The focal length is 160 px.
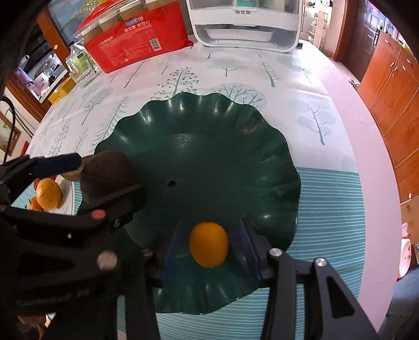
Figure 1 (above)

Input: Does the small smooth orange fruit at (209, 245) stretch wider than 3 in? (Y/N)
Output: N.
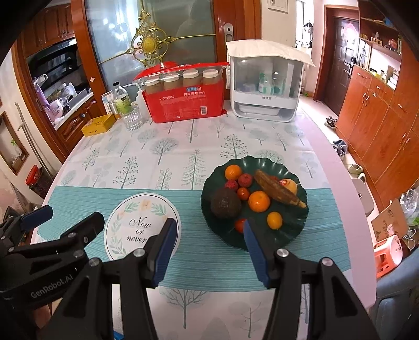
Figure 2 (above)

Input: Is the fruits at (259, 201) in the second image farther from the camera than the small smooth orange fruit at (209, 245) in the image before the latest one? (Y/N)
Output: Y.
